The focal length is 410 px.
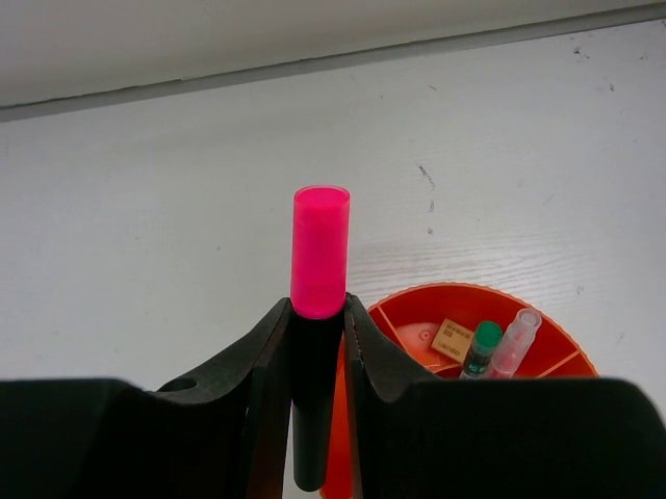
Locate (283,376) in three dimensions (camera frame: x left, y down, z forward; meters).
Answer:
(0.015, 0.037, 0.121)

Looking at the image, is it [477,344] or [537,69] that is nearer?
[477,344]

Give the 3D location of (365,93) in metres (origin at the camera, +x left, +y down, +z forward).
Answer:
(-0.028, -0.145, 0.372)

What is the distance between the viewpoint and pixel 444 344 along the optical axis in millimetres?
268

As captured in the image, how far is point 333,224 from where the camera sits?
12.0cm

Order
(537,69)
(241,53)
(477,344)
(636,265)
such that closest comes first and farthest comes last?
1. (477,344)
2. (636,265)
3. (537,69)
4. (241,53)

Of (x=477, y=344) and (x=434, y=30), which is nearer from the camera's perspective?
(x=477, y=344)

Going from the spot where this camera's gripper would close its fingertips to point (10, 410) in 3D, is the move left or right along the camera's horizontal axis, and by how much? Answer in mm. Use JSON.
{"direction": "left", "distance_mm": 21}

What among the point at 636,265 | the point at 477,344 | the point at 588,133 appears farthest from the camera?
the point at 588,133

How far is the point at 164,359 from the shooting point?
323mm

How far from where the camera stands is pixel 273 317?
121 millimetres

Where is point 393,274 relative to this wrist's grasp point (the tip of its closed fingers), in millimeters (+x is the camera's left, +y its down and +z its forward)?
(-51, -2, 173)

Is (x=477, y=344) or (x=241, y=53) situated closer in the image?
(x=477, y=344)

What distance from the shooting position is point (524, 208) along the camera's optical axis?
12.81 inches

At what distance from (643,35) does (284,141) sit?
0.330 meters

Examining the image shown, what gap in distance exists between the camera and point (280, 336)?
0.109 metres

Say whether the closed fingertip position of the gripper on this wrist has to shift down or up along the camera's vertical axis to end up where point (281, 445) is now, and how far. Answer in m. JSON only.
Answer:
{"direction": "down", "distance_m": 0.036}

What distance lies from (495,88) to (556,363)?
0.823 feet

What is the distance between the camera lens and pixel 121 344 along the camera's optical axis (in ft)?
1.083

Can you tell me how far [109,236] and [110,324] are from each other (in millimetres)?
79

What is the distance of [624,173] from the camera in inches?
12.79

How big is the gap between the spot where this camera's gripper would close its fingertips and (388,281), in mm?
178

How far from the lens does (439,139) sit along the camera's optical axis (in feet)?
1.150

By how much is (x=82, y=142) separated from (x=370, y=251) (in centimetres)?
29.7

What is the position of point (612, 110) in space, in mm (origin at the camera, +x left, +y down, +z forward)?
(-233, -119, 341)

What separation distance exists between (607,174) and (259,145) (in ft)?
0.954

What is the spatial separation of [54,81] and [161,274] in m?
0.234
